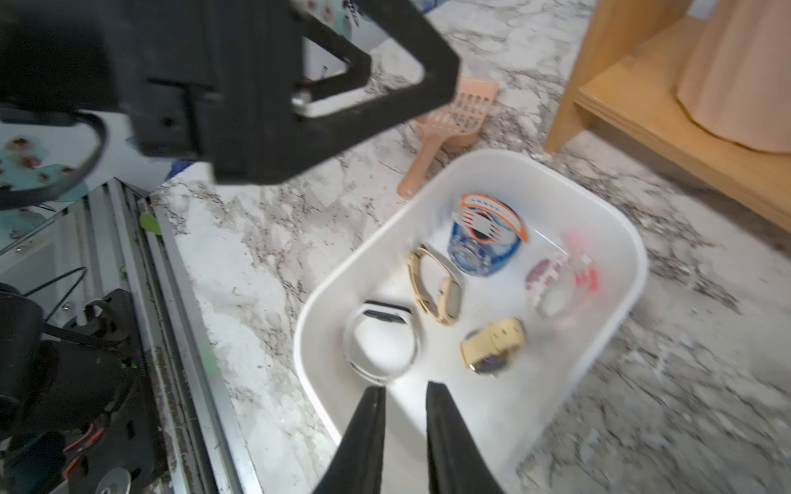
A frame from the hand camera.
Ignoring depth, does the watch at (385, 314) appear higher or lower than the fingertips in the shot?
higher
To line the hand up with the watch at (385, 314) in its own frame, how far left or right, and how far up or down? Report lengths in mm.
11 millimeters left / 73 millimeters down
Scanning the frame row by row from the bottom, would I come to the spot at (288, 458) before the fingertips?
yes
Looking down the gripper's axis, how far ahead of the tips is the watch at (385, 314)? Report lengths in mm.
132 millimeters
